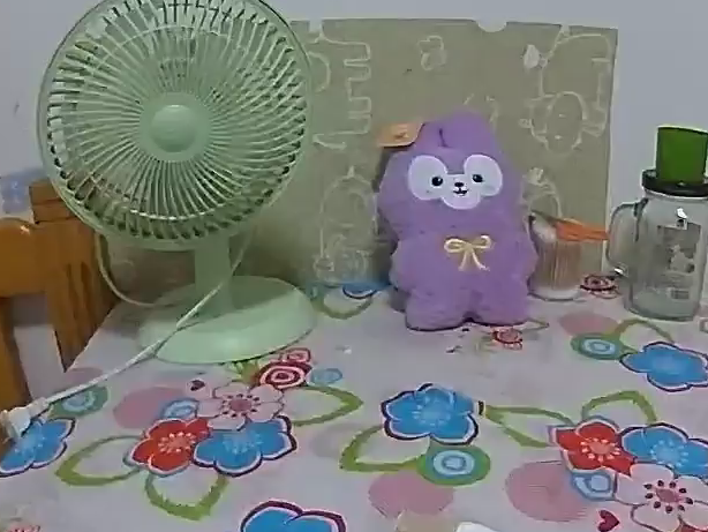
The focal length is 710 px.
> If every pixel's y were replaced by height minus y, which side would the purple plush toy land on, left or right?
right
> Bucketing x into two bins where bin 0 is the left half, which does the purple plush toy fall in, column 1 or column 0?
column 1
